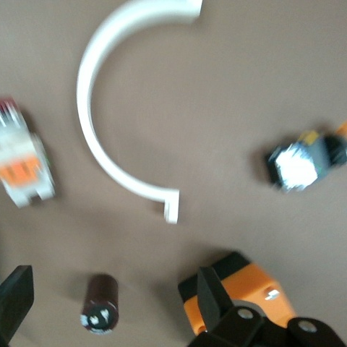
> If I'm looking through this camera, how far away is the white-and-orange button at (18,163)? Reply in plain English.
Seen from the camera, the white-and-orange button at (18,163) lies at a depth of 218 mm.
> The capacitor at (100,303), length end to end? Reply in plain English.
The maximum extent of the capacitor at (100,303) is roughly 53 mm.
